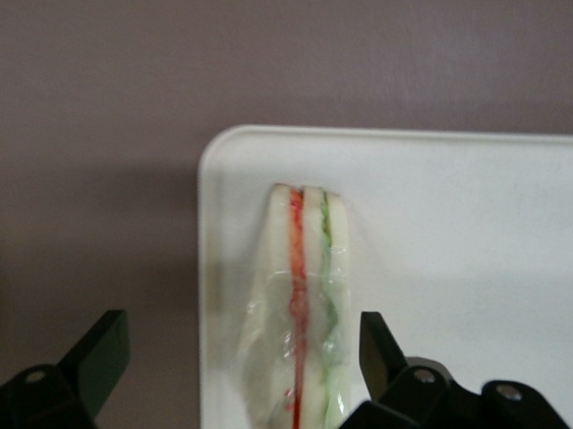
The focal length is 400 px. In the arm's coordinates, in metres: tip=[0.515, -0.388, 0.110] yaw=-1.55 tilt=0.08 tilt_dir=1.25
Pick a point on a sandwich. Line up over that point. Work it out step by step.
Sandwich: at (304, 297)
Where the gripper would land: (265, 256)
Error right in the image ~ 0.024 m
Error up in the image ~ -0.017 m
Image right, in the arm's axes = (cos(yaw), sin(yaw)) = (cos(-1.55), sin(-1.55)) = (0.021, -1.000)
Image up, in the arm's axes = (-sin(yaw), cos(yaw)) = (1.000, 0.021)
Move = error right * image right + error up * image up = 0.024 * (0.021, -1.000) + (-0.017) * (1.000, 0.021) = (-0.016, -0.024) m
New position = tip + move = (0.515, -0.388) + (-0.016, -0.024) = (0.499, -0.412) m
Distance to move = sqrt((-0.016)**2 + (-0.024)**2) = 0.029 m
Already lined up (within 0.02 m)? 0.029 >= 0.02, so no
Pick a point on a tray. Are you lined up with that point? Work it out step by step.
Tray: at (477, 246)
Where the gripper would land: (265, 256)
Error right in the image ~ 0.141 m
Error up in the image ~ -0.002 m
Image right, in the arm's axes = (cos(yaw), sin(yaw)) = (cos(-1.55), sin(-1.55)) = (0.021, -1.000)
Image up, in the arm's axes = (-sin(yaw), cos(yaw)) = (1.000, 0.021)
Move = error right * image right + error up * image up = 0.141 * (0.021, -1.000) + (-0.002) * (1.000, 0.021) = (0.001, -0.141) m
New position = tip + move = (0.515, -0.388) + (0.001, -0.141) = (0.516, -0.529) m
Distance to move = sqrt(0.001**2 + (-0.141)**2) = 0.141 m
Lined up (within 0.02 m)? 0.141 >= 0.02, so no
